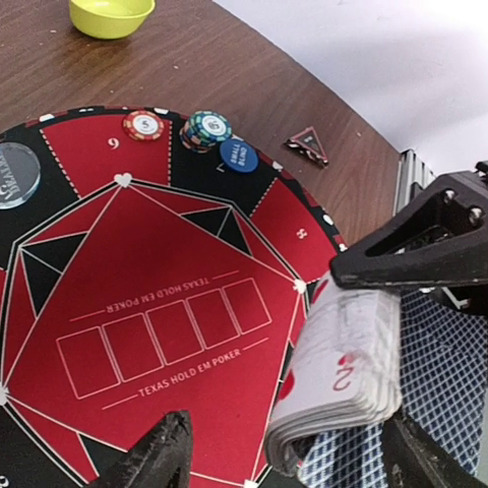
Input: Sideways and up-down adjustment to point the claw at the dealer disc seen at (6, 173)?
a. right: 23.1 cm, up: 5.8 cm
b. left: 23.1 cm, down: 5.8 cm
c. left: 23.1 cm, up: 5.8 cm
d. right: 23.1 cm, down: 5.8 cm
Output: c
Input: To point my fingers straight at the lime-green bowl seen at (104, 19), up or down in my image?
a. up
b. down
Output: a
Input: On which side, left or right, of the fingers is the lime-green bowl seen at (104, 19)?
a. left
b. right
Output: a
